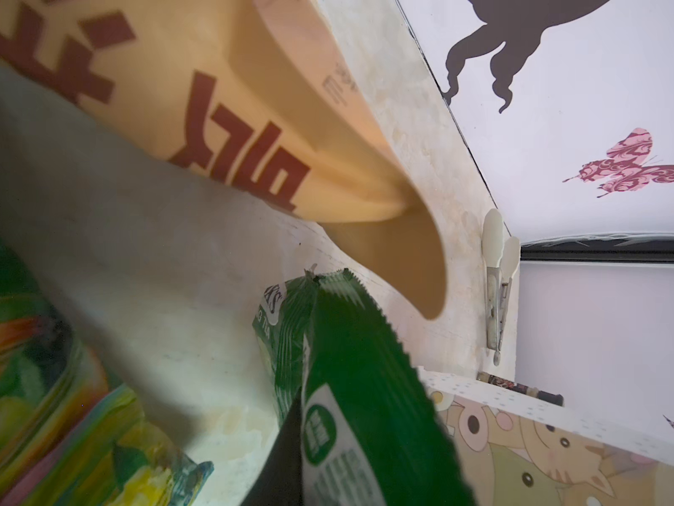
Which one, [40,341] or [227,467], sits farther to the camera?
[227,467]

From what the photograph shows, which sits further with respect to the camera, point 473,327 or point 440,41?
point 473,327

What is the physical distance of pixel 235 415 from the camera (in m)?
0.150

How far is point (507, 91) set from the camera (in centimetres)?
39.6

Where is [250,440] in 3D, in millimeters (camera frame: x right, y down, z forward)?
(-47, 94, 157)

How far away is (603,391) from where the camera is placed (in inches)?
24.33

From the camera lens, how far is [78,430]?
8.0 centimetres

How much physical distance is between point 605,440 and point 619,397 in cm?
68.2

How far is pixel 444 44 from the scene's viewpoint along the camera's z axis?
350mm

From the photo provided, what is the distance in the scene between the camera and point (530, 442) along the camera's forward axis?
0.153m

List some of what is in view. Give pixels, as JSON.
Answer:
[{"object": "dark jar", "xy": [519, 388]}, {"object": "green packet", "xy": [361, 394]}]

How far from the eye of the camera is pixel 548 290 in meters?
0.738

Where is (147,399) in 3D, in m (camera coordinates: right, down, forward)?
(-0.078, 0.056, 0.118)

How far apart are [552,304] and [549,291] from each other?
0.032m

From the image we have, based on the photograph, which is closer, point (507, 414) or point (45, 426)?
point (45, 426)

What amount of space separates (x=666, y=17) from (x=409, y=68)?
271mm

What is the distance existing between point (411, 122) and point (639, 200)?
56.5cm

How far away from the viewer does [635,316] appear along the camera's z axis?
626mm
